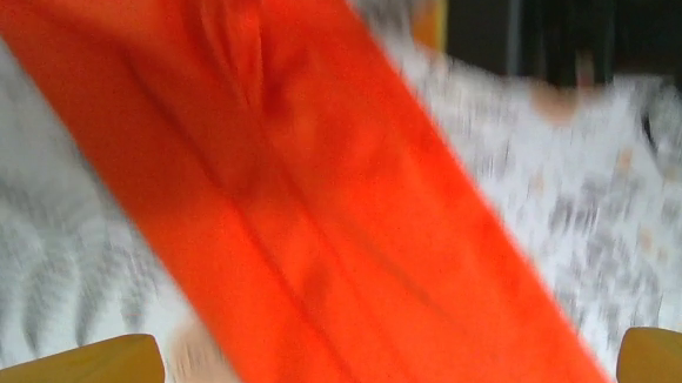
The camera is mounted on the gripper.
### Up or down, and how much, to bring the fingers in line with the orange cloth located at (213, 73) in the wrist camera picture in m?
up by 0.018 m

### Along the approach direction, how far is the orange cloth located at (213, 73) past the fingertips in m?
around 0.180 m

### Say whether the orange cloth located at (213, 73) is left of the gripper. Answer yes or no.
yes

